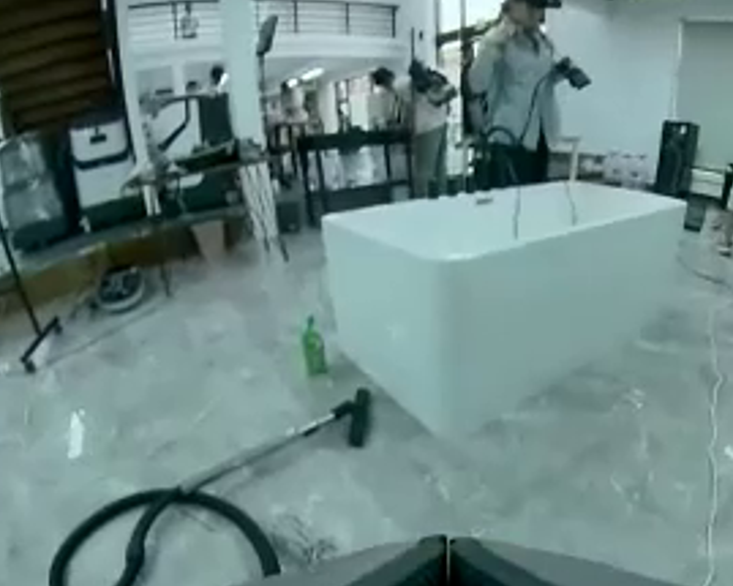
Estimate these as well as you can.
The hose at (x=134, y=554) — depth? 2.9 ft.
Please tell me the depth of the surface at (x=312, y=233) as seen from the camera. 12.8 ft.
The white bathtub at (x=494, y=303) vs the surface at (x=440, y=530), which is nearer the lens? The surface at (x=440, y=530).
